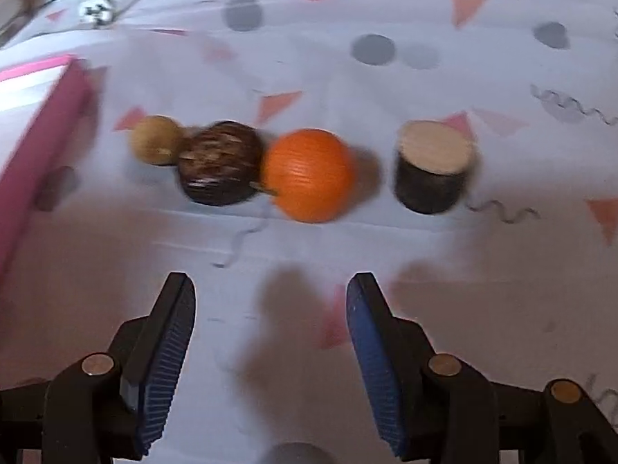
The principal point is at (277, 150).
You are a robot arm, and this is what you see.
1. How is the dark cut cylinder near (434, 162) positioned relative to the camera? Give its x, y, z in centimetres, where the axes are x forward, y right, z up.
(16.6, 6.8, 0.3)
